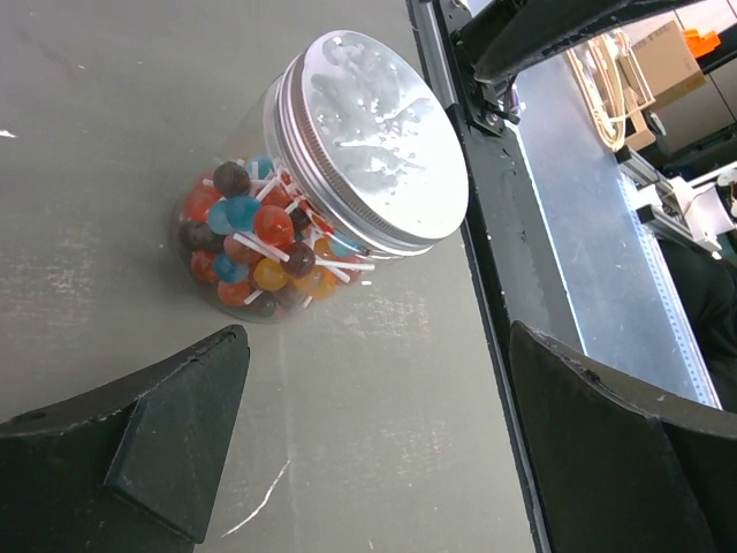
Question: The gripper needs to line up with the shiny jar lid; what side-to-side move does that take? Give it in cm.
Answer: left: 0.3 centimeters

Question: I need the approach-axis distance from the fingertips to the shiny jar lid. Give it in cm.
Answer: approx. 5.1 centimeters

